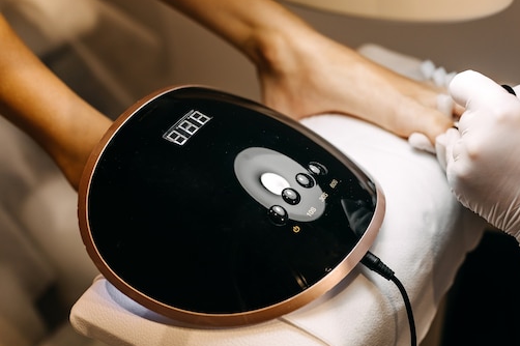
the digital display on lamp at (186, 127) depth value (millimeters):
663
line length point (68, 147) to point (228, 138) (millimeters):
146
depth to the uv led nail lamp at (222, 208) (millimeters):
632
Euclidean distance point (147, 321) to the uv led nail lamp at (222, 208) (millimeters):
90
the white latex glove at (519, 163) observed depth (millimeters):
653
